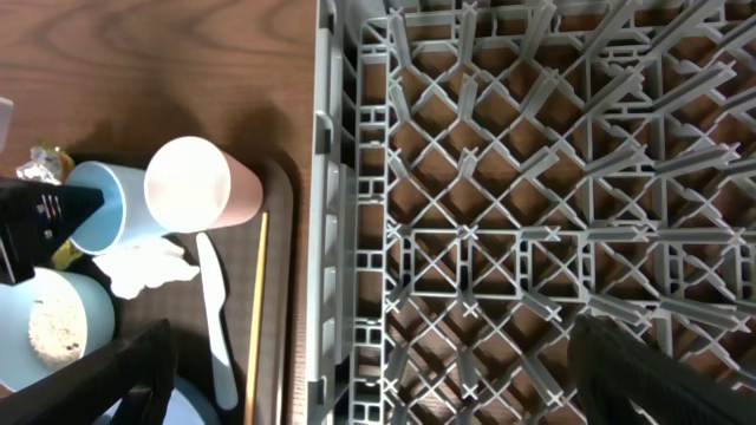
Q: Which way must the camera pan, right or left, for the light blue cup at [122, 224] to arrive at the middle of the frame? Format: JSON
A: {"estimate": "left"}
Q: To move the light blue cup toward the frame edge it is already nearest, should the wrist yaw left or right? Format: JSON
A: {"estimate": "right"}
